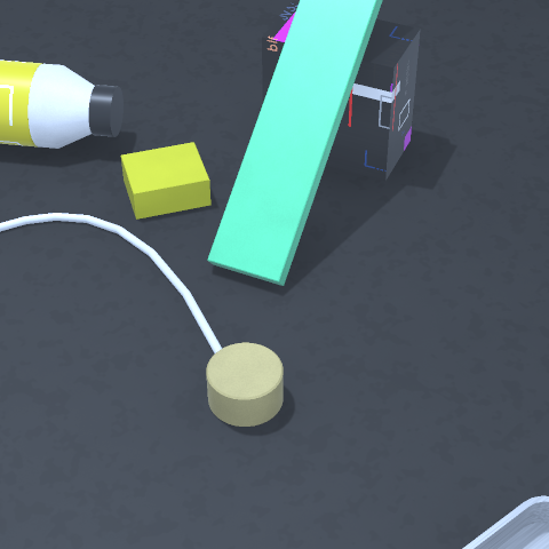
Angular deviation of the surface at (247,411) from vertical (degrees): 0 deg
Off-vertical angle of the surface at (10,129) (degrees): 4 deg
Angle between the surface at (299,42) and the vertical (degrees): 53 deg
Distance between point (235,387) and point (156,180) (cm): 16.4 cm
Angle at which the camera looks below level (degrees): 43 deg
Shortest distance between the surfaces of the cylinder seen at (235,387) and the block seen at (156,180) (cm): 12.8 cm
